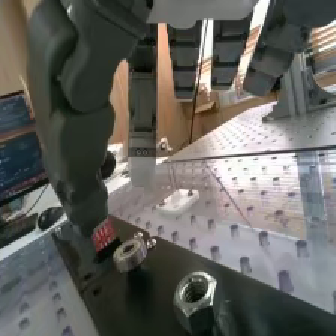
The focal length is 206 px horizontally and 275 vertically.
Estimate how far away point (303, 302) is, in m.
0.09
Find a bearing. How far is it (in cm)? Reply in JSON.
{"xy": [129, 255], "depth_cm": 13.9}
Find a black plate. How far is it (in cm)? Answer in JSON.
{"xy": [150, 300], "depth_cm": 12.4}
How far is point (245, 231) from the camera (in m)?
0.16
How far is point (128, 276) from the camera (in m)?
0.15
